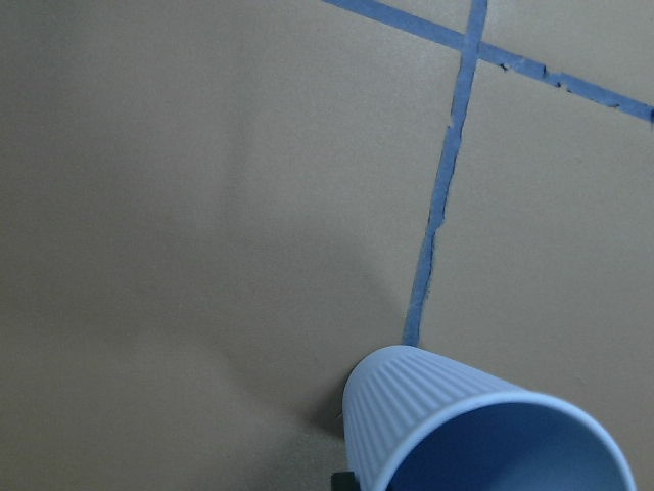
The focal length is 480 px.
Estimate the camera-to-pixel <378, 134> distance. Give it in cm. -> 24.3
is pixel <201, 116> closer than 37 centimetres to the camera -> yes
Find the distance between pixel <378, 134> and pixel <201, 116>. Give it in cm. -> 8.7
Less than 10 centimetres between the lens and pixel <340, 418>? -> no
